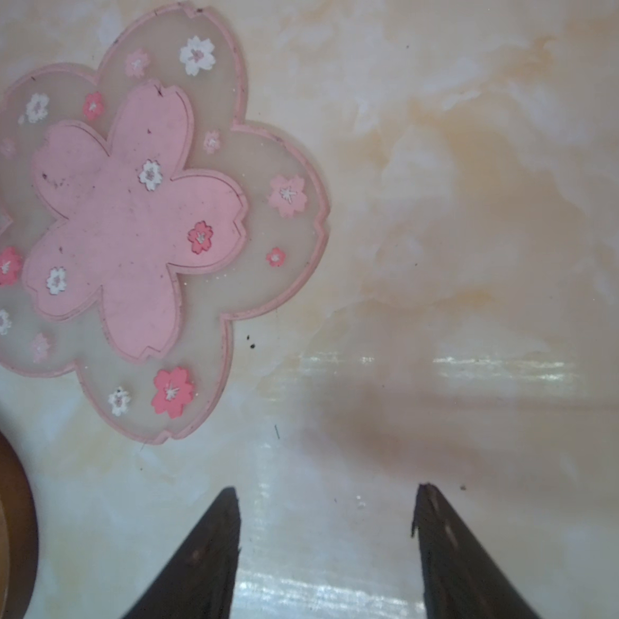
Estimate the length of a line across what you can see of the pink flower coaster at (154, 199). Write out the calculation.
Real span ≈ 14.7 cm
Edges: (21, 373), (243, 67)
Span in the image = √((243 − 21)² + (373 − 67)²) = 378 px
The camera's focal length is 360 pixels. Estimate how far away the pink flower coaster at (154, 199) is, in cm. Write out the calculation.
Distance from the camera = focal length × real span ÷ span in the image = 360 × 14.7 ÷ 378 = 14.0 cm
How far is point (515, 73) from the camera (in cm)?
11.5
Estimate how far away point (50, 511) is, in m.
0.144
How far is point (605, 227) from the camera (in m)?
0.108
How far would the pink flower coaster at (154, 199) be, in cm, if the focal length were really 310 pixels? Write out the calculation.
Distance from the camera = focal length × real span ÷ span in the image = 310 × 14.7 ÷ 378 = 12.1 cm
